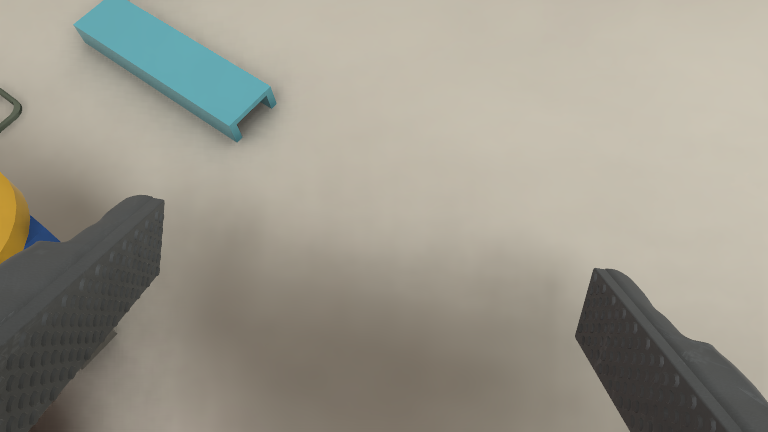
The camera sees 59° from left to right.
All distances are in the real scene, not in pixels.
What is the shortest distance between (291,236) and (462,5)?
16.5 centimetres

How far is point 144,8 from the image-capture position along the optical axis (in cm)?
40.2

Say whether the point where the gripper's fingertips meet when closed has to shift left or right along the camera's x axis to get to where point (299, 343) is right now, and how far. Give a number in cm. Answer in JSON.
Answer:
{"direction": "left", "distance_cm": 3.4}

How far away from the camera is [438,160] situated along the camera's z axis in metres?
0.330

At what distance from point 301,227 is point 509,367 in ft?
0.371

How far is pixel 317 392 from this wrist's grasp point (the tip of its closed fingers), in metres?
0.094

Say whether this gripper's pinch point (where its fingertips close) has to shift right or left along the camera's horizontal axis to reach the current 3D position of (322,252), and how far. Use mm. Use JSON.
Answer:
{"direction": "left", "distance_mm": 26}

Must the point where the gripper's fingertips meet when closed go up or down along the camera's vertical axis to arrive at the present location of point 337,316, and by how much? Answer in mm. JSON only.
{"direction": "down", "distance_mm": 27}

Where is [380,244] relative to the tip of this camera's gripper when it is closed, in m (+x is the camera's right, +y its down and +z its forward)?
(0.001, -0.003, 0.103)

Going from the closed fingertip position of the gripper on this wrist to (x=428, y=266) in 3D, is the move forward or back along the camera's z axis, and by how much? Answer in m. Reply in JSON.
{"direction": "forward", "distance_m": 0.095}

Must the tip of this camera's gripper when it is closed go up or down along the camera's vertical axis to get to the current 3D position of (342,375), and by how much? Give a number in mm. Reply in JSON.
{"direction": "down", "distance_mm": 49}

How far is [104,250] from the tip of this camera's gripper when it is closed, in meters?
0.080

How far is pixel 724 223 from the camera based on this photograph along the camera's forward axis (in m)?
0.300

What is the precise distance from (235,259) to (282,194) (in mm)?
39

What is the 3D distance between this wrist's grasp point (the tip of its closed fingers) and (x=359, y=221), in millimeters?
111

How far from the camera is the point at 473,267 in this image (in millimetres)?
301

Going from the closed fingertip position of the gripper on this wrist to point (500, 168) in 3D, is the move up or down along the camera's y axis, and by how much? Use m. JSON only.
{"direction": "up", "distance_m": 0.039}

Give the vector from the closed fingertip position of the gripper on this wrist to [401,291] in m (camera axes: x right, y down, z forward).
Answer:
(0.010, 0.016, 0.091)

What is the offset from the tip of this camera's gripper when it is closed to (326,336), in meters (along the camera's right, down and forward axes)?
(-0.022, 0.035, 0.084)

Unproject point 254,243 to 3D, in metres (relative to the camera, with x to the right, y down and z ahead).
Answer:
(-0.060, 0.013, 0.317)
